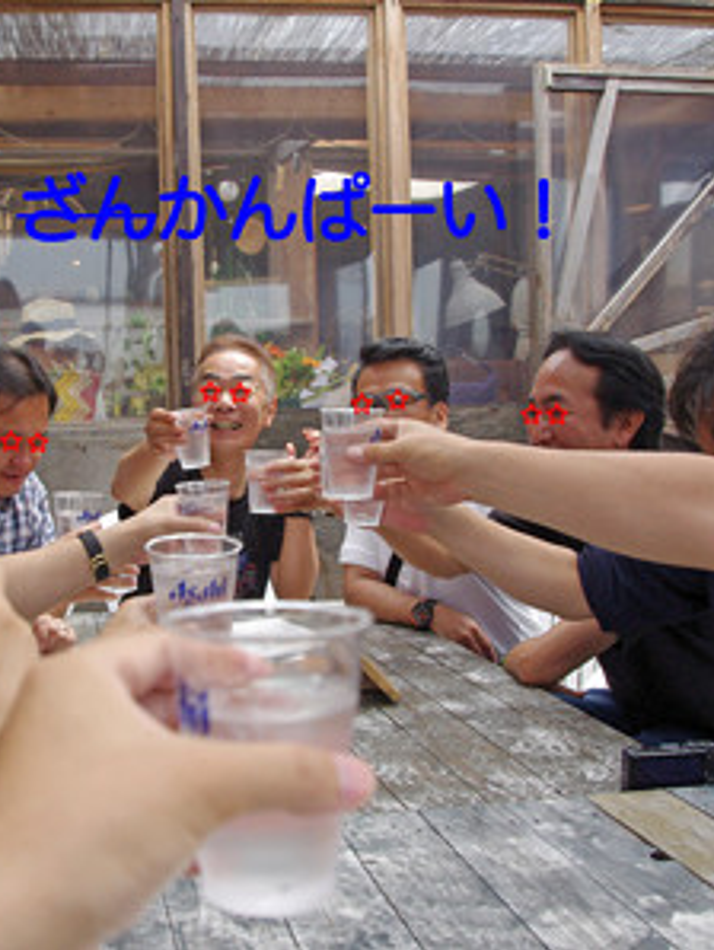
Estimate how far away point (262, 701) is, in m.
0.386
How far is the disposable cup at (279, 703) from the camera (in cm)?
42.7
